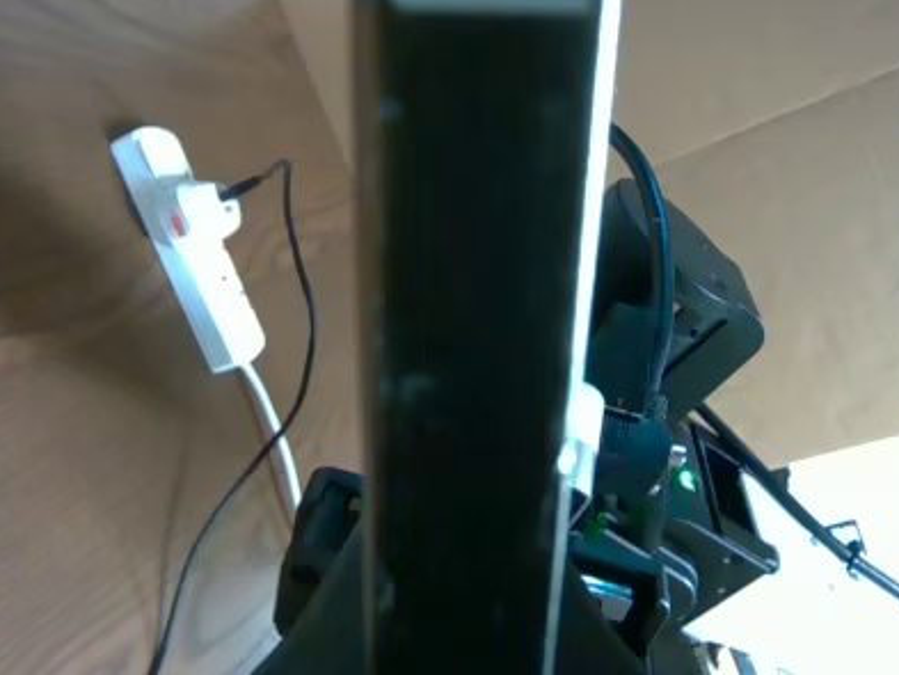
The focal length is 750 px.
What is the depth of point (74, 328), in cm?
49.3
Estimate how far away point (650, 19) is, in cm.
85.0
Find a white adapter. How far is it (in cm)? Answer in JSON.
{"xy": [191, 218], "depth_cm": 57.0}
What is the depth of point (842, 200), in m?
0.827
